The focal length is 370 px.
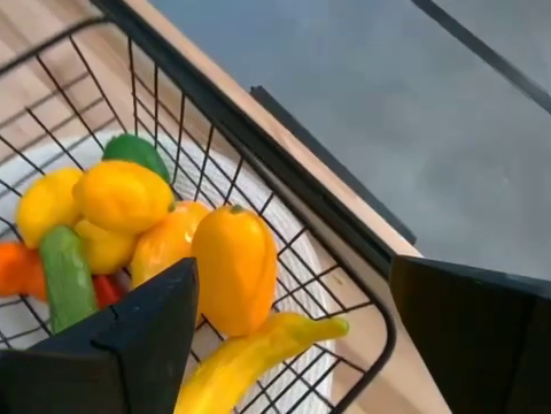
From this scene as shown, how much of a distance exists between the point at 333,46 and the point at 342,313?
1.356 meters

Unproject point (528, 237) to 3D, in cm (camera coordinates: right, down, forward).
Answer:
(92.5, 11.1, 138.8)

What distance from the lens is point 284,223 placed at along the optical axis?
13.77 inches

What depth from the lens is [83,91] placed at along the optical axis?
0.362 metres

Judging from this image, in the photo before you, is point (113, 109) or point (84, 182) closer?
point (84, 182)

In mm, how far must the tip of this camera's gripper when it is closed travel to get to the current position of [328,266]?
243

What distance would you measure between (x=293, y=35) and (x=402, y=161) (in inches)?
25.38

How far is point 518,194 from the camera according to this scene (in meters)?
1.431

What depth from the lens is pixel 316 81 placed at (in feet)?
4.647

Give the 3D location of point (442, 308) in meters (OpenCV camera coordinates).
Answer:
(0.037, 0.022, 0.083)

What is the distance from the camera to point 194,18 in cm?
139.9

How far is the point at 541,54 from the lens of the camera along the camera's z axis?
1.639 meters

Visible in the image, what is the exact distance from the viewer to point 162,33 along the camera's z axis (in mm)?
380

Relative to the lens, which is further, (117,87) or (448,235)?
(448,235)

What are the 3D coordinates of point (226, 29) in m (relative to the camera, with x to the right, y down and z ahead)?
(-0.187, -0.677, 1.411)

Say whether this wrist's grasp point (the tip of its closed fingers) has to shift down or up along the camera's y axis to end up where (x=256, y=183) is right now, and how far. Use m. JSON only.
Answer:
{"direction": "up", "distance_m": 0.041}

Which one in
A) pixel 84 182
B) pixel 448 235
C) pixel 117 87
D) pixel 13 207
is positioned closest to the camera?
pixel 84 182

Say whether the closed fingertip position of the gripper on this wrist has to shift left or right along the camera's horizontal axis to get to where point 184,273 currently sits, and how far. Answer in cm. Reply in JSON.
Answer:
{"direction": "left", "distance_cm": 2.9}

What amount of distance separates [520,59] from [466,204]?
0.742 meters

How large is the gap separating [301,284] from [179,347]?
25.2 cm

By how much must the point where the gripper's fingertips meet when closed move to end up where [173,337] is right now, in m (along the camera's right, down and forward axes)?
(-0.029, 0.010, -0.028)

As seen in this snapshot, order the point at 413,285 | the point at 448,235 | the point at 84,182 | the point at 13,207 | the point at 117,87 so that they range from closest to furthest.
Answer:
the point at 413,285 → the point at 84,182 → the point at 13,207 → the point at 117,87 → the point at 448,235

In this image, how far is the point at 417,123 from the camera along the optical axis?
4.733 ft

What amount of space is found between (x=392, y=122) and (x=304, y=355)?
4.135 ft

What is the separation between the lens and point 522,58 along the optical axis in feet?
5.307

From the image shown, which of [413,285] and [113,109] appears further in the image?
[113,109]

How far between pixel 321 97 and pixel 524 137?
2.728 ft
